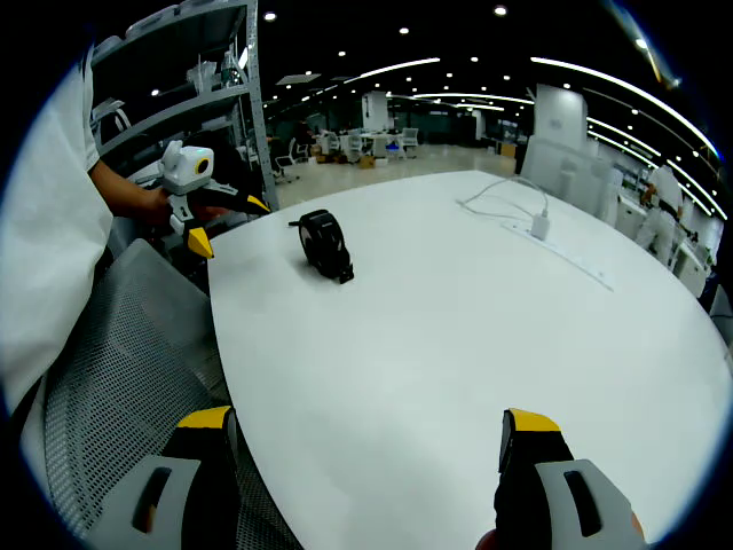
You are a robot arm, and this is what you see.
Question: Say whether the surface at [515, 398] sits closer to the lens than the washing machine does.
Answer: no washing machine in this image

Question: Find the tape measure and give the pixel.
Answer: [325, 242]

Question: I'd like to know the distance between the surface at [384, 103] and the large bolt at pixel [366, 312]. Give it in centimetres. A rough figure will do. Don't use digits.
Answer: large bolt not found

Question: distance from camera to the surface at [277, 342] (centimetres)? A rough figure will do. Don't use digits.
Answer: twenty-five centimetres

